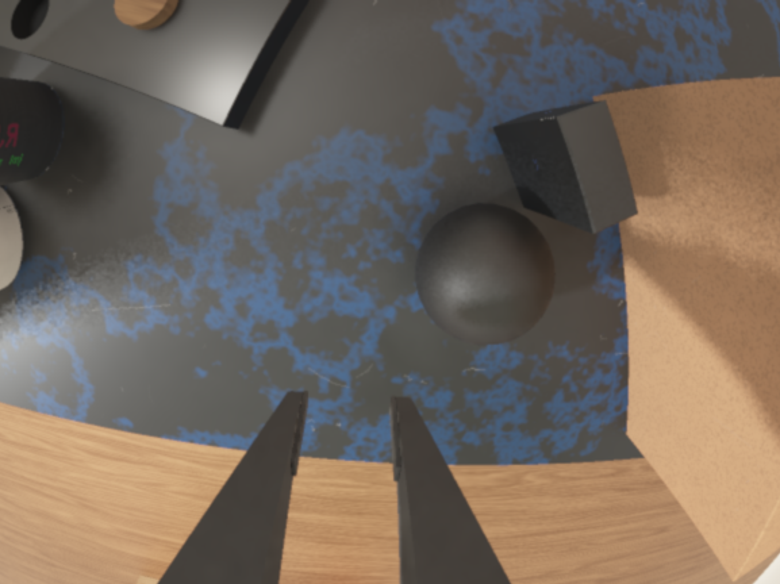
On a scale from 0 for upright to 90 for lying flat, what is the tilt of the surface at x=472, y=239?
around 41°
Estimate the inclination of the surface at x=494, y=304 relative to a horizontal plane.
around 10°
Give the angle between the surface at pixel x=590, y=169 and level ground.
around 0°
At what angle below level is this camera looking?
around 71°
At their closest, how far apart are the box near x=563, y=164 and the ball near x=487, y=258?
around 0.007 metres
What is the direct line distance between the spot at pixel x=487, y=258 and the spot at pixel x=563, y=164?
around 0.041 metres
